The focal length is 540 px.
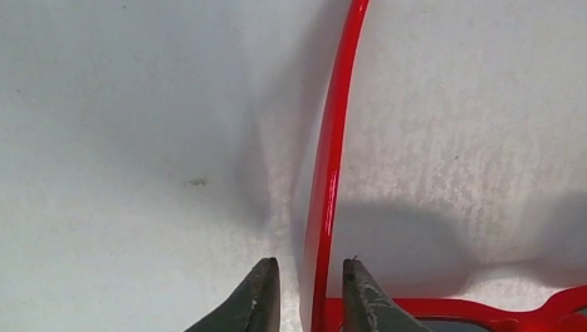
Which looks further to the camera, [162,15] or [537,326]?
[537,326]

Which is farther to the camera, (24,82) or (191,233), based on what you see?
(191,233)

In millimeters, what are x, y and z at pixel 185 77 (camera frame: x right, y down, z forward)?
(-25, -21, 130)

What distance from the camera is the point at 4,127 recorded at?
0.432ft

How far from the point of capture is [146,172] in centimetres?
14.2

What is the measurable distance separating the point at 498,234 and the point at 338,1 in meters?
0.09

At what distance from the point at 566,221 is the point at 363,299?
93 millimetres

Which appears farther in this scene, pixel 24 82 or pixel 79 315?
pixel 79 315

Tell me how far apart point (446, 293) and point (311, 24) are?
0.10 metres

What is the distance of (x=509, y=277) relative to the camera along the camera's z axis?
0.18 metres

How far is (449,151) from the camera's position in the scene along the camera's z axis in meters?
0.15

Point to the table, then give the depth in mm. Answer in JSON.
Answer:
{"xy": [32, 91], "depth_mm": 128}

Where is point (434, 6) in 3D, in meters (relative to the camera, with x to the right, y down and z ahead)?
(0.033, -0.037, 0.127)

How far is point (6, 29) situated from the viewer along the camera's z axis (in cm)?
12.0

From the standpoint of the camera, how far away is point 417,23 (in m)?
0.13

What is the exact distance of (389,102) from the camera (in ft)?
0.46

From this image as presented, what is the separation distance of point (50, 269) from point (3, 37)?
0.07 metres

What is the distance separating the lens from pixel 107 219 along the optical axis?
0.15m
